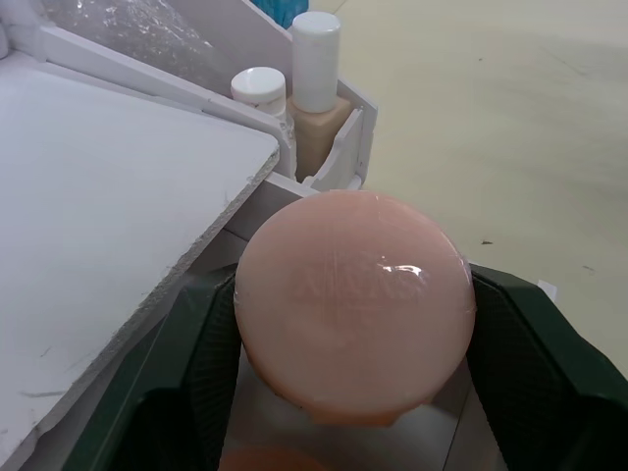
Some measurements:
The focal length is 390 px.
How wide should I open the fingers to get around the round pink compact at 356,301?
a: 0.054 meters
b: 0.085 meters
a
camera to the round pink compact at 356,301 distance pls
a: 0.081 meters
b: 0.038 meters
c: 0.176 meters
a
